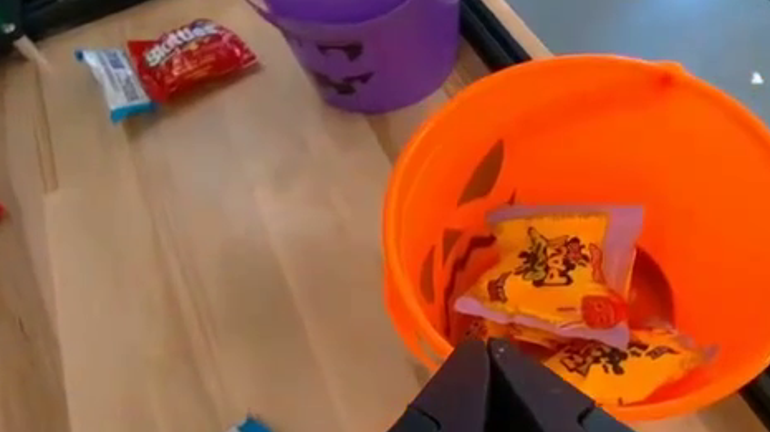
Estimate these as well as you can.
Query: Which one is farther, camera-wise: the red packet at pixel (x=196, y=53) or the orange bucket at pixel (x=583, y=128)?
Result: the red packet
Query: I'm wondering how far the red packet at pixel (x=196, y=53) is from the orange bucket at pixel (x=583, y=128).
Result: approx. 307 mm
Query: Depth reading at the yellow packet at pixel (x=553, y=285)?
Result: approx. 238 mm
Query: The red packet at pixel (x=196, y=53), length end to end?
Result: approx. 76 mm
